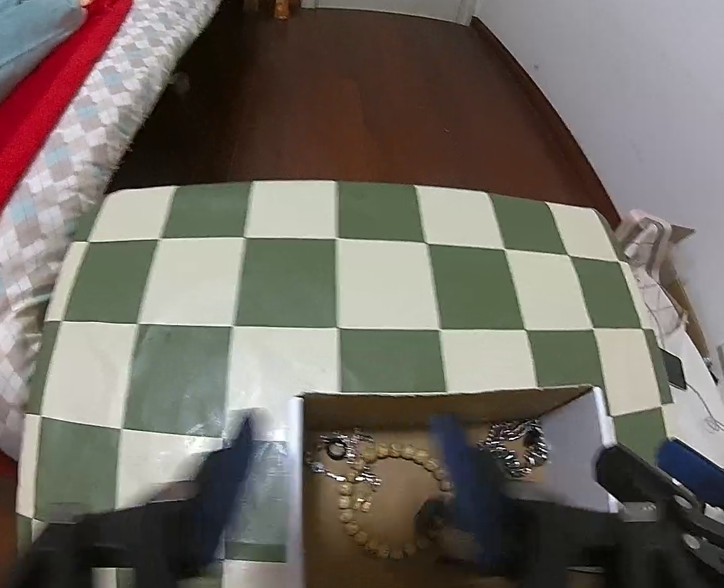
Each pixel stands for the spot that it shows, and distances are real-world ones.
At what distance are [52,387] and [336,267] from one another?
23.8 centimetres

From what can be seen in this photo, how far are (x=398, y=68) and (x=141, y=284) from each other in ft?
4.587

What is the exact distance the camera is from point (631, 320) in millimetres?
309

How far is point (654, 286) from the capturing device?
2.195ft

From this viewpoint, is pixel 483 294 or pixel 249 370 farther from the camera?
pixel 483 294

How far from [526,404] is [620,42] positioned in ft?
3.978

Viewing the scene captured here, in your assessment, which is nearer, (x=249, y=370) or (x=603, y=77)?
(x=249, y=370)

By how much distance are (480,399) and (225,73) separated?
4.678 ft

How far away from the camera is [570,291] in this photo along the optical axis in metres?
0.313

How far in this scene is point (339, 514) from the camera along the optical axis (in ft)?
0.668

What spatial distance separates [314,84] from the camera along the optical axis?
3.883 feet

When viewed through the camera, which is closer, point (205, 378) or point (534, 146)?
point (205, 378)

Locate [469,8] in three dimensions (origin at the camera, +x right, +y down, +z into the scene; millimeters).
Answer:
(599, -1567, 1636)

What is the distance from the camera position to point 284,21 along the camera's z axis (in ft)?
4.886

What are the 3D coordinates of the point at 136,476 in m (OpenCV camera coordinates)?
(-0.143, 0.115, 0.195)

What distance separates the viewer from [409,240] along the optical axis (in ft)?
1.029

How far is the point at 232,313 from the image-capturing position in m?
0.262

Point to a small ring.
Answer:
(337, 448)
